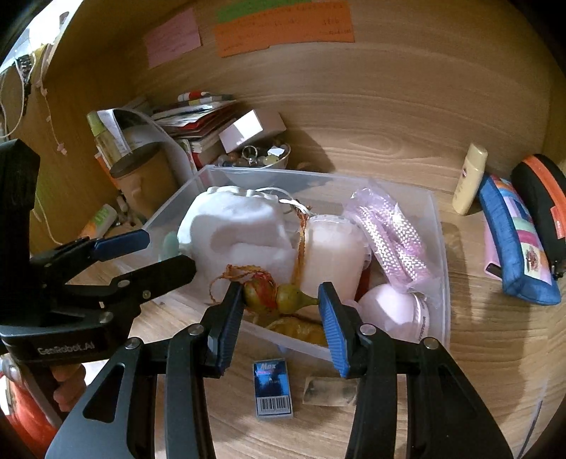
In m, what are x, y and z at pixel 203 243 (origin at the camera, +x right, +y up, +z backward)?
(-0.050, -0.005, -0.138)

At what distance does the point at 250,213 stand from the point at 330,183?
0.299 feet

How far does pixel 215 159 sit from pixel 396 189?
25.3 cm

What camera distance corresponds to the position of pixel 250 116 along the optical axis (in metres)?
0.25

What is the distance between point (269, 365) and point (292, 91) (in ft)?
1.09

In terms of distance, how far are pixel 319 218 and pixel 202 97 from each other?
298mm

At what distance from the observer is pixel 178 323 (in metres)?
0.19

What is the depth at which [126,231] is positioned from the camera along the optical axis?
322mm

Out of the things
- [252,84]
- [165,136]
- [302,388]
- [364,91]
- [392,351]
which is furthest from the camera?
[252,84]

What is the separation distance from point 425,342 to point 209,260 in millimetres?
126

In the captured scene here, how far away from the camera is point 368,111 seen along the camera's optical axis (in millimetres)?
247

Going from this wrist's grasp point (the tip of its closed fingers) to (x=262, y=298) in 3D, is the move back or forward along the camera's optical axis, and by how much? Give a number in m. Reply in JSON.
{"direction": "back", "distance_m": 0.018}

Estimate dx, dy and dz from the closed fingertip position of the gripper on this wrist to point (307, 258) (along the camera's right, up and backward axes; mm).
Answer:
(18, 20, -20)

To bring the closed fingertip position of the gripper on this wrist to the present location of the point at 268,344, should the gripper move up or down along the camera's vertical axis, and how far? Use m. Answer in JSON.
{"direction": "down", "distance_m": 0.057}

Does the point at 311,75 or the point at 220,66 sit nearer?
the point at 311,75

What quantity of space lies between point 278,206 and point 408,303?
0.12 metres

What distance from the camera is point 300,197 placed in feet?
0.77

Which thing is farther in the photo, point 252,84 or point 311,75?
point 252,84

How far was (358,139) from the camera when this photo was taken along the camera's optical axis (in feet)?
0.93

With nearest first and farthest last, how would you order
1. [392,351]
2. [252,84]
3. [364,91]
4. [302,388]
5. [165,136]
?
1. [392,351]
2. [302,388]
3. [364,91]
4. [165,136]
5. [252,84]

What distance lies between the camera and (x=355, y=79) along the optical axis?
0.728 ft

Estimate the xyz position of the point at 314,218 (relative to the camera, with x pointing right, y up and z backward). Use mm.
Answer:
(27, 13, -169)

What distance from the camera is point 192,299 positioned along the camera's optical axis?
13.2 centimetres

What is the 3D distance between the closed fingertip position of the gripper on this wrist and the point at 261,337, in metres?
0.03

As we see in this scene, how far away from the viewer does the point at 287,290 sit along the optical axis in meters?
0.11

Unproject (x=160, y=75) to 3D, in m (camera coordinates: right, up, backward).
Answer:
(-0.239, 0.320, -0.300)

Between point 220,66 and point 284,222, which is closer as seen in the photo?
point 284,222
